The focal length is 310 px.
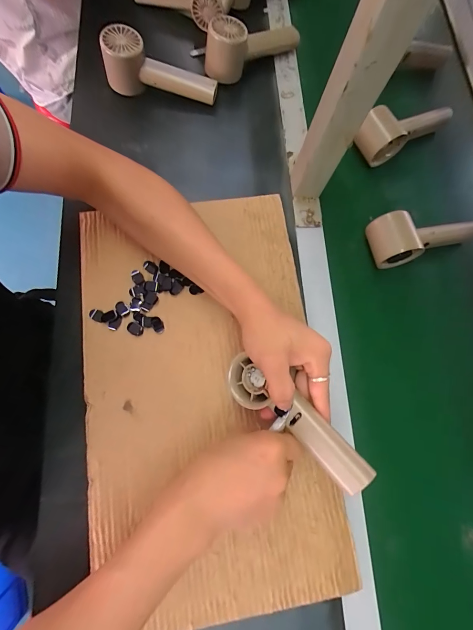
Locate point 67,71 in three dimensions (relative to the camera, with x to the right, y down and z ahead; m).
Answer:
(-0.343, -0.496, 0.626)

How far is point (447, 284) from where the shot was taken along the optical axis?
46.1cm

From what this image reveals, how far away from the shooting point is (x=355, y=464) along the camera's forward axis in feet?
0.880

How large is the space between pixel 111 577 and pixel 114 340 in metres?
0.220

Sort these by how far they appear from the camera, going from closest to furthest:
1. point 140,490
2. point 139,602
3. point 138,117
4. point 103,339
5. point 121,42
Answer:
1. point 139,602
2. point 140,490
3. point 103,339
4. point 121,42
5. point 138,117

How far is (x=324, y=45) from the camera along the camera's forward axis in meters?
0.729

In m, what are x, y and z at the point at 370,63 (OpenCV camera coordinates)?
(0.109, -0.206, 0.251)

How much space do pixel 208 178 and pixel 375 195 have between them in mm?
264

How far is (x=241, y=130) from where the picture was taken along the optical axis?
44.9 cm

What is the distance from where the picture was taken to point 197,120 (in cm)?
45.6

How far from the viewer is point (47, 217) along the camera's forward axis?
27.78 inches

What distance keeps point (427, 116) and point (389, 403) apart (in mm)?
448

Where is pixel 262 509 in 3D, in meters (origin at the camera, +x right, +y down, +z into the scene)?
(0.022, 0.168, 0.265)

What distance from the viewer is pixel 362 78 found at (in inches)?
10.46

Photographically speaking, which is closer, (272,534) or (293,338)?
(293,338)

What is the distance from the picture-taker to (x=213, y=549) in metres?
0.319

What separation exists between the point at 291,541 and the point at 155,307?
299 mm

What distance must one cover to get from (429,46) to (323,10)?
336 mm

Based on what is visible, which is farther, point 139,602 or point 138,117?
point 138,117

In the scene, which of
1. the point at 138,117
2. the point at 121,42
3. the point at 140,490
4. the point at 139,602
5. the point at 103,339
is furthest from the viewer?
the point at 138,117

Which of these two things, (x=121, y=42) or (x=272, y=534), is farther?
(x=121, y=42)

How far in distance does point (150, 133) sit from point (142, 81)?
6.8 centimetres

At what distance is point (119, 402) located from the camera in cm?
35.0
